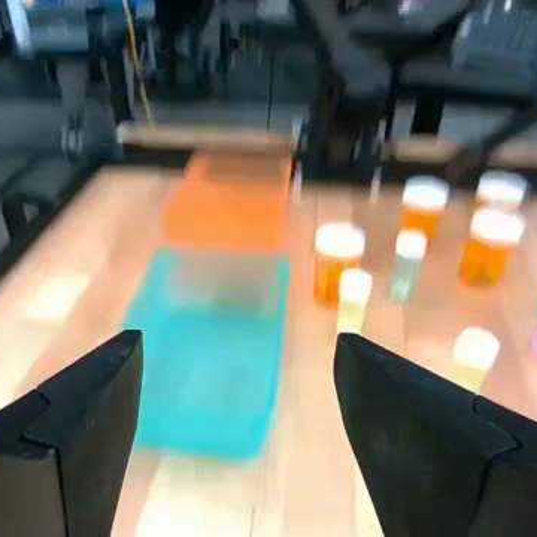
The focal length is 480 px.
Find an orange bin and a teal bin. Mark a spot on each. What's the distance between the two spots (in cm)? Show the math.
Orange bin: pixel (225, 211), depth ≈ 53.8 cm
Teal bin: pixel (209, 308), depth ≈ 49.3 cm
Offset across the image ≈ 10.6 cm
Depth offset = 53.8 − 49.3 = 4.5 cm
Distance = √(offset across the image² + depth offset²) = √(10.6² + 4.5²) = 11.5 cm
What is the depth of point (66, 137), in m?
2.961
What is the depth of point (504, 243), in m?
0.466
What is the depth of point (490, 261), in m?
0.483
